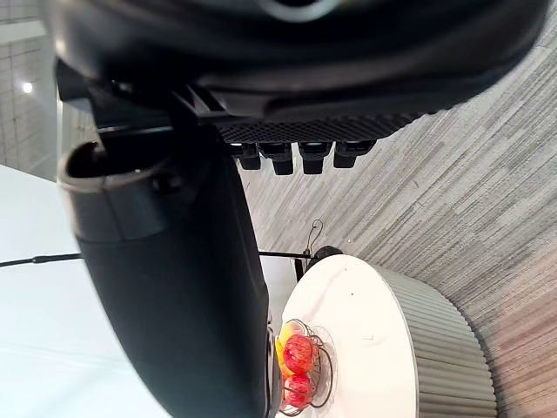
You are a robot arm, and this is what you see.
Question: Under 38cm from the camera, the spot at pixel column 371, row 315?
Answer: no

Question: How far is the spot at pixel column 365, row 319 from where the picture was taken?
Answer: It's about 57.9cm away.

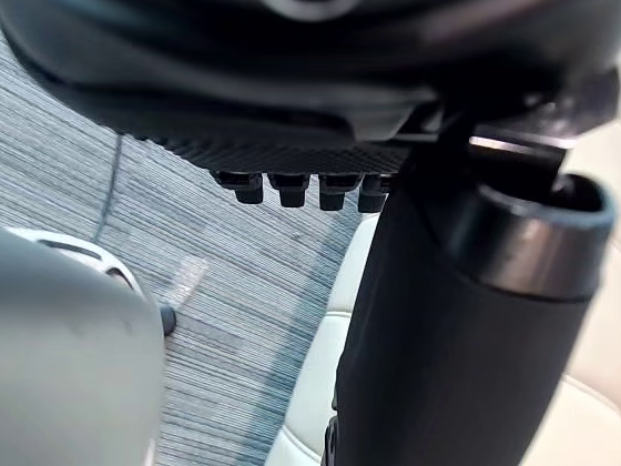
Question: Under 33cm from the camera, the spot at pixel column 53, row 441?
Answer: yes

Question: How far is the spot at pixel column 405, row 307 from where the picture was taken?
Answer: It's about 5.4cm away.

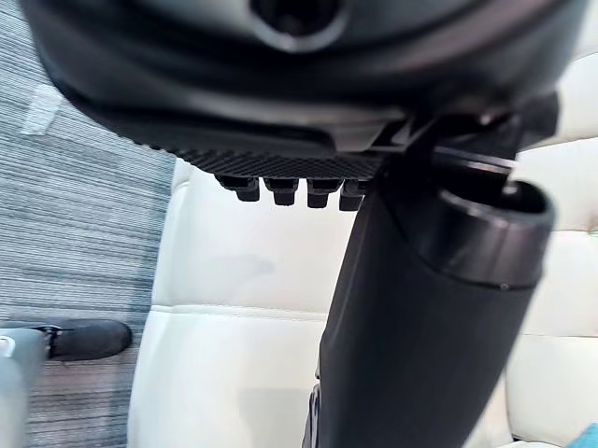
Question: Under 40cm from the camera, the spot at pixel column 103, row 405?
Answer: no

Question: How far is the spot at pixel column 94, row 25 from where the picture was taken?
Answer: It's about 3.8cm away.

